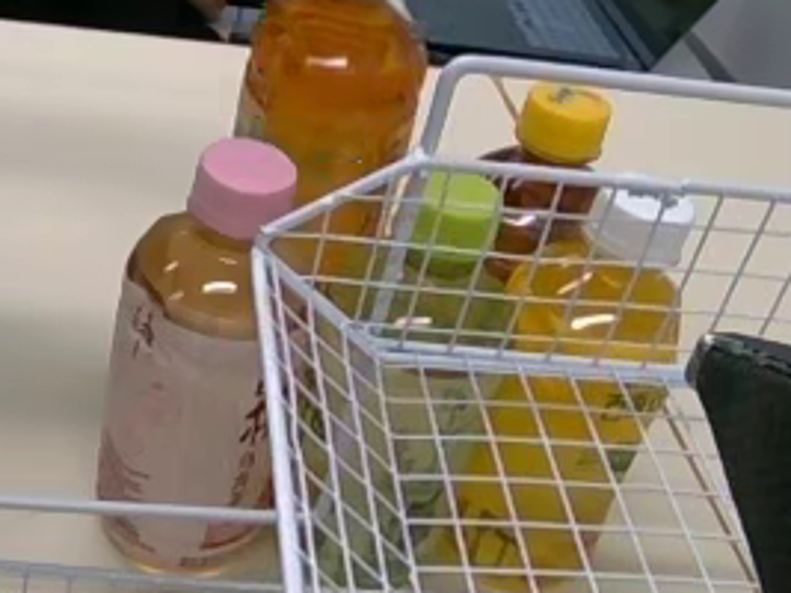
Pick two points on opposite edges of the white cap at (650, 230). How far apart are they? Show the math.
Actual span ≈ 2.8 cm
Edge pixels: (590, 223), (687, 235)
Apparent span = √((687 − 590)² + (235 − 223)²) = 98 px
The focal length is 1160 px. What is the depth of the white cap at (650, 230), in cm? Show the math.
Depth = focal length × actual span / apparent span = 1160 × 2.8 / 98 = 33.1 cm
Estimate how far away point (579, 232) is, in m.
0.353
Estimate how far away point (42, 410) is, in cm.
44.0
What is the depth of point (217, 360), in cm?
33.7
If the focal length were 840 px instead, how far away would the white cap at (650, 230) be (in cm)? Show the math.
Depth = focal length × actual span / apparent span = 840 × 2.8 / 98 = 24.0 cm
